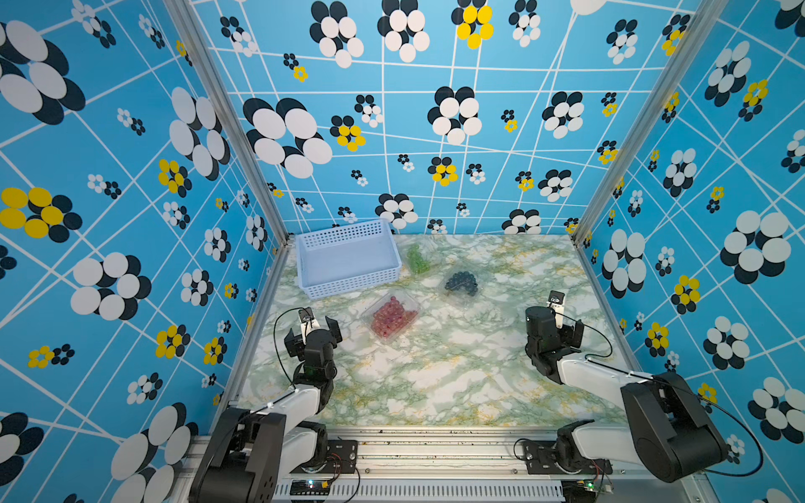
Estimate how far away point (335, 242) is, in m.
1.19
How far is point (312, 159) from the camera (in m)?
1.01
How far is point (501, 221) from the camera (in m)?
1.23
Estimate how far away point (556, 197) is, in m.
1.13
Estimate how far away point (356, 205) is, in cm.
117.1
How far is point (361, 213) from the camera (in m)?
1.19
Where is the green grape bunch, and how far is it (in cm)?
(416, 261), 112.4 cm
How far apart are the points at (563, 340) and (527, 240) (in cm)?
52.0
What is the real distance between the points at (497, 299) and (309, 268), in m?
0.67
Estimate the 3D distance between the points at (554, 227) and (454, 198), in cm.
43.4
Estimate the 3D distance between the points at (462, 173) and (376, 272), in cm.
44.7
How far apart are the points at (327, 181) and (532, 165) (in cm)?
69.9
